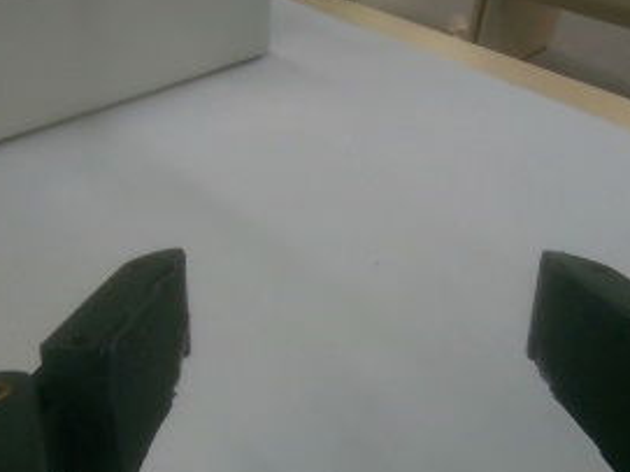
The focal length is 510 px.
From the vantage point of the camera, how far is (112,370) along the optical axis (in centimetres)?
6.5

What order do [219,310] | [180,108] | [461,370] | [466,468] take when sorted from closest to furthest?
[466,468] → [461,370] → [219,310] → [180,108]

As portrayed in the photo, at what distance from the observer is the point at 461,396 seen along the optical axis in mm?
207

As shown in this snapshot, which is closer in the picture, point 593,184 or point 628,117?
point 593,184

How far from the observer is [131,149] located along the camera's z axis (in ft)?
1.106

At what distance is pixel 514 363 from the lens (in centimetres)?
21.9

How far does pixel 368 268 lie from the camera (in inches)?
10.27

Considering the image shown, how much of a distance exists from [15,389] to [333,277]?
0.653 ft

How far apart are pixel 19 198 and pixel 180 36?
0.167 m

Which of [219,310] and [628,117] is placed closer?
[219,310]

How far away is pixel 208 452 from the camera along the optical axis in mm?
190

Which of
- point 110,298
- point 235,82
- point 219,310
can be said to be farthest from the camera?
point 235,82

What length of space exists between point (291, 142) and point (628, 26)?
1.548 m

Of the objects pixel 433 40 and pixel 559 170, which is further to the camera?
pixel 433 40

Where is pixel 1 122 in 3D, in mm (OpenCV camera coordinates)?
(-206, -75, 331)

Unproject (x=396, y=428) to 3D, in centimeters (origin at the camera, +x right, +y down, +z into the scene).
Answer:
(3.2, 7.6, 19.6)

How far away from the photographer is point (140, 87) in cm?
38.0

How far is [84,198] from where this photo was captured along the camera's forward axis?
299mm

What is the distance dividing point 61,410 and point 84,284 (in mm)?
203

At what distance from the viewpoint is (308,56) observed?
1.465 ft

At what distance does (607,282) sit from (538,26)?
7.510ft

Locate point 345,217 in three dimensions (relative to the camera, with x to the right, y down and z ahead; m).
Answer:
(0.017, -0.011, 0.290)

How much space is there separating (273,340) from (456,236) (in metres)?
0.120
